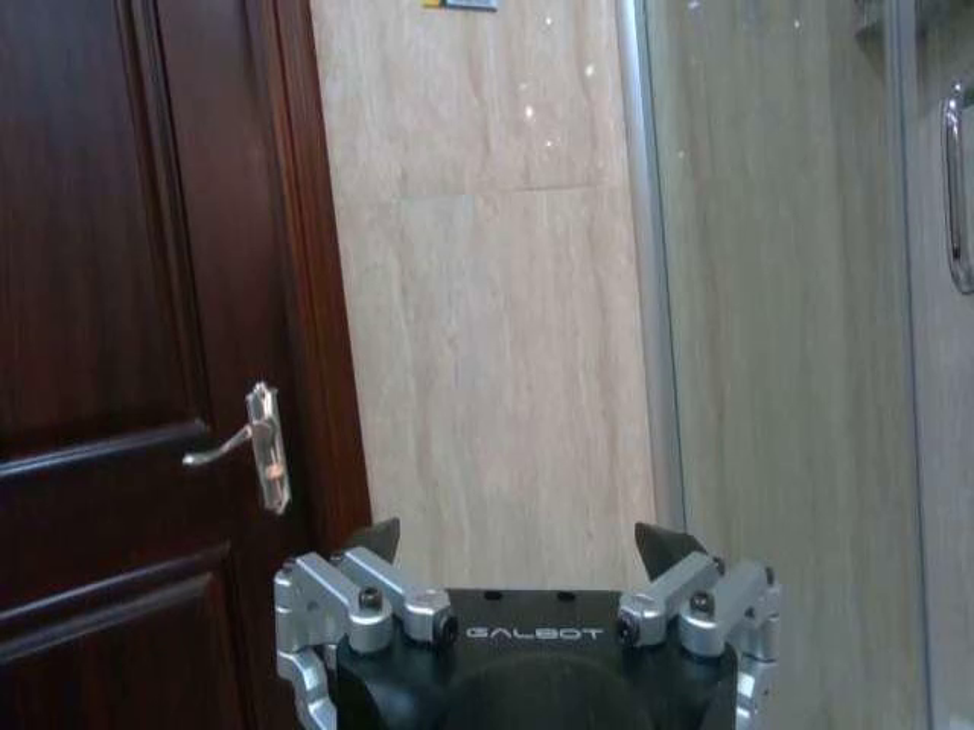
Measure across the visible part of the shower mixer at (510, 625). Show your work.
True size ~ 15.3 cm
Endpoints: (276, 625), (778, 625)
Apparent size = 778 - 276 = 502 px
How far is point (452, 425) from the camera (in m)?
0.753
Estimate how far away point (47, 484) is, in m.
0.649
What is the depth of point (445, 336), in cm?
74.7
